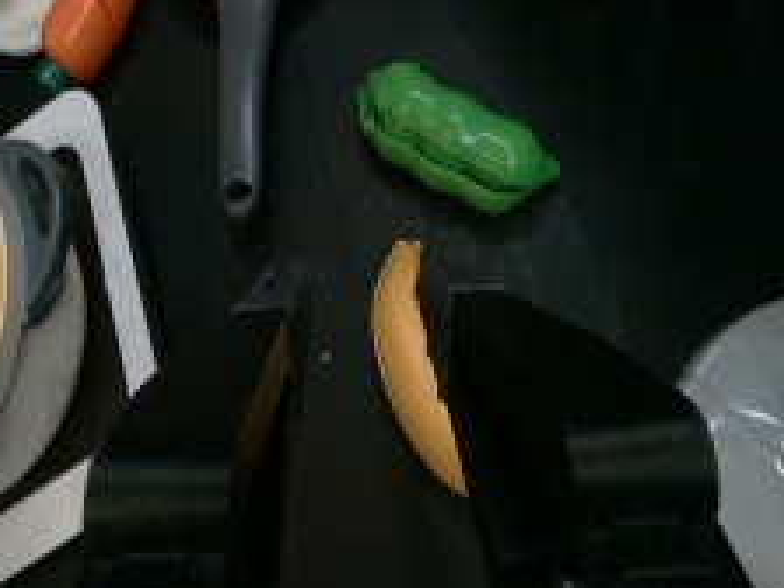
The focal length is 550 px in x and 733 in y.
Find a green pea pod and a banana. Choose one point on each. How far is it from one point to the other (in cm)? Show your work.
Green pea pod: pixel (477, 155), depth ≈ 22.9 cm
Banana: pixel (400, 334), depth ≈ 22.1 cm
Difference across the image ≈ 6.4 cm
Depth difference = 22.9 − 22.1 = 0.8 cm
Total distance = √(difference across the image² + depth difference²) = √(6.4² + 0.8²) = 6.4 cm
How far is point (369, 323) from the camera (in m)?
0.249
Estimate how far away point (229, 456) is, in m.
0.072
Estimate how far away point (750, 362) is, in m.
0.206
